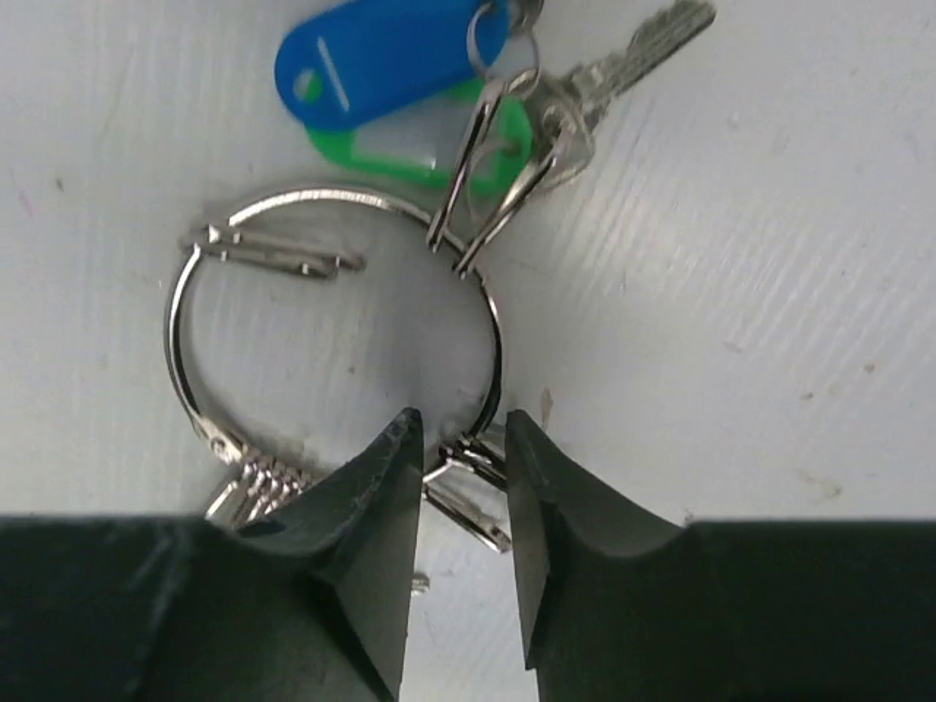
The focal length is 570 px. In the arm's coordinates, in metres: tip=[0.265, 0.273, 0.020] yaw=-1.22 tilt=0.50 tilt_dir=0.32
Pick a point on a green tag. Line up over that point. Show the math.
Green tag: pixel (420, 160)
Spot straight below the gripper: (464, 418)
Error right in the picture ≈ -0.010 m
Error up in the picture ≈ 0.065 m
Picture right, in the arm's axes = (cos(yaw), sin(yaw)) = (cos(-1.22), sin(-1.22)) = (0.344, -0.939)
Picture up, in the arm's axes = (-sin(yaw), cos(yaw)) = (0.939, 0.344)
Move = error right × picture right + error up × picture up = -0.010 × (0.344, -0.939) + 0.065 × (0.939, 0.344) = (0.058, 0.032) m
Target = tip + move = (0.265, 0.273) + (0.058, 0.032) = (0.323, 0.305) m
Distance to move = √(0.058² + 0.032²) = 0.066 m
Lined up already (within 0.02 m)? 0.066 ≥ 0.02, so no
